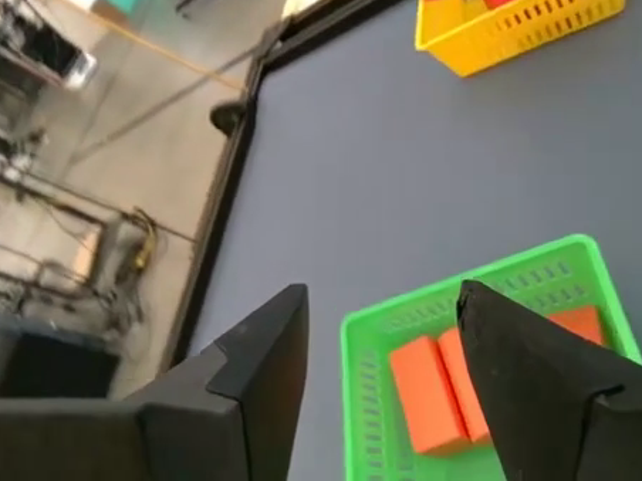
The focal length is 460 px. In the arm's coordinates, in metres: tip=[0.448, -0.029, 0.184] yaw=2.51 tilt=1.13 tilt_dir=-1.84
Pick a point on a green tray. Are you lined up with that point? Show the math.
Green tray: at (553, 277)
Spot straight below the gripper: (587, 450)
Error right in the picture ≈ 0.016 m, ignoring height (the point only appears left of the landing spot because of the viewpoint)
Error up in the picture ≈ 0.075 m
Picture right, in the arm's axes = (cos(yaw), sin(yaw)) = (cos(2.51), sin(2.51)) = (-0.807, 0.590)
Picture up, in the arm's axes = (-sin(yaw), cos(yaw)) = (-0.590, -0.807)
Move = error right × picture right + error up × picture up = 0.016 × (-0.807, 0.590) + 0.075 × (-0.590, -0.807) = (-0.057, -0.051) m
New position = tip + move = (0.448, -0.029) + (-0.057, -0.051) = (0.391, -0.080) m
Distance to move = √((-0.057)² + (-0.051)²) = 0.076 m
Lined up (within 0.02 m)? 0.076 ≥ 0.02, so no
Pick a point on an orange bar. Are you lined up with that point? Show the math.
Orange bar: at (439, 439)
Spot straight below the gripper: (587, 450)
Error right in the picture ≈ -0.063 m
Error up in the picture ≈ 0.008 m
Picture right, in the arm's axes = (cos(yaw), sin(yaw)) = (cos(2.51), sin(2.51)) = (-0.807, 0.590)
Picture up, in the arm's axes = (-sin(yaw), cos(yaw)) = (-0.590, -0.807)
Move = error right × picture right + error up × picture up = -0.063 × (-0.807, 0.590) + 0.008 × (-0.590, -0.807) = (0.046, -0.044) m
New position = tip + move = (0.448, -0.029) + (0.046, -0.044) = (0.494, -0.073) m
Distance to move = √(0.046² + (-0.044)²) = 0.064 m
Lined up (within 0.02 m)? 0.064 ≥ 0.02, so no
